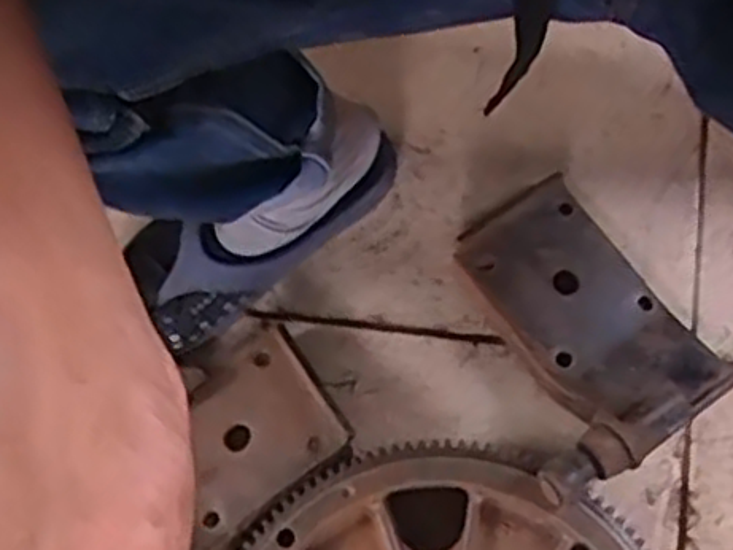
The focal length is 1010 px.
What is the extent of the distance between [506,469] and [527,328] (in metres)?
0.10

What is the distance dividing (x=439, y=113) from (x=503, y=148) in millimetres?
57

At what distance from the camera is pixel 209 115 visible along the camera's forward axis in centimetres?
45.7

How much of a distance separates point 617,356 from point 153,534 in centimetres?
55.1

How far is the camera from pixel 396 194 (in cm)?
77.5

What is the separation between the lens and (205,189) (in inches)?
22.42

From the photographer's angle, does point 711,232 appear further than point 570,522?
Yes

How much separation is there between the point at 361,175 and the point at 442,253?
87 millimetres

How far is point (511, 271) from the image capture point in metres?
0.73

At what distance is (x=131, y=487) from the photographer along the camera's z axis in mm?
197

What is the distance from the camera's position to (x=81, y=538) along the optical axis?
0.19 meters

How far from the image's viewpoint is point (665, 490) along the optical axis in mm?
697

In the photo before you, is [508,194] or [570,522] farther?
[508,194]

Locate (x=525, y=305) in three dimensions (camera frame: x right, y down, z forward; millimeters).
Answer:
(115, 22, 723)

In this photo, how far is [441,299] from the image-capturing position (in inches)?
29.62

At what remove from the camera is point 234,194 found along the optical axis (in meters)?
0.58

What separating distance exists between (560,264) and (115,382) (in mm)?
555

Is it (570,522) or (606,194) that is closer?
(570,522)

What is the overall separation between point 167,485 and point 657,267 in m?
0.60

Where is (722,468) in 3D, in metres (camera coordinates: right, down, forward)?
(0.250, 0.136, 0.697)

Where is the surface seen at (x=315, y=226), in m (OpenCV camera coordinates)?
(-0.037, -0.035, 0.735)
